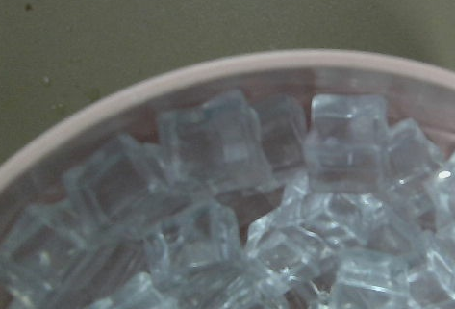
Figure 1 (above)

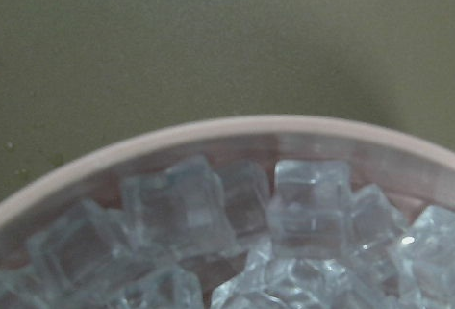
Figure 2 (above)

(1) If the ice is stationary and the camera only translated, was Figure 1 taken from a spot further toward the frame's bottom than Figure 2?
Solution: yes
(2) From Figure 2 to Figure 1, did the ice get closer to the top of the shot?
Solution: yes
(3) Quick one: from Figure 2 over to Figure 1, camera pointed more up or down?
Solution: down
